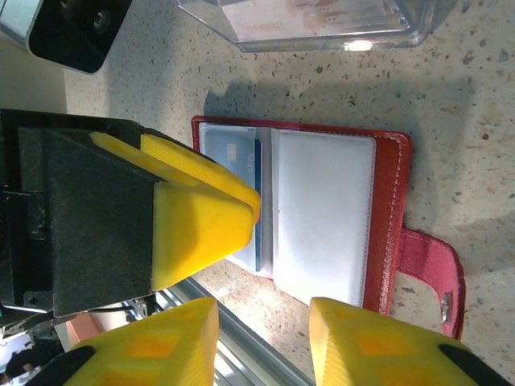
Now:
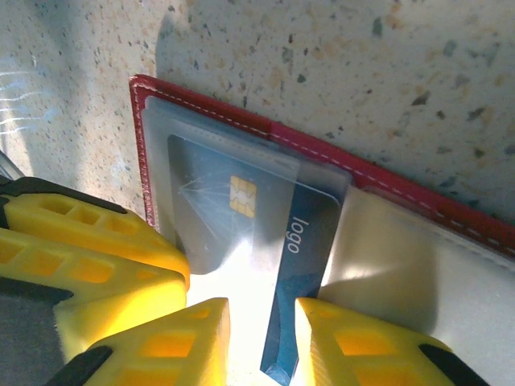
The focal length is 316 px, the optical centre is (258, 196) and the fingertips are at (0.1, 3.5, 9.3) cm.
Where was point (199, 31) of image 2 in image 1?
[233, 96]
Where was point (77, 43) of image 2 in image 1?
[162, 100]
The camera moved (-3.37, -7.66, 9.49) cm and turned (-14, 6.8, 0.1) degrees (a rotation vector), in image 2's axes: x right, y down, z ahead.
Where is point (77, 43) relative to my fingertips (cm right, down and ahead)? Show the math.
Match in image 1: (162, 100)
Lens distortion: small
With the camera's turn undone = (162, 100) rotated by (14, -6.8, -0.1) degrees = (104, 0)
Parallax in y = 0 - 43 = -43 px
Pixels from centre = 0 - 196 = -196 px
Depth = (focal length * move down - pixels from centre * move ahead) / parallax = (316 * (-7.66) - (-196) * 9.49) / (-43) = (-2420.56 - (-1860.04)) / (-43) = -560.52 / (-43) = 13.0 cm
Right of the camera ≈ -7.6 cm
Down from the camera ≈ -6.4 cm
Offset = (right, down, depth) - fingertips = (-7.6, -6.4, 13.0) - (0.1, 3.5, 9.3) = (-7.7, -9.9, 3.7) cm
Between the fingers? no
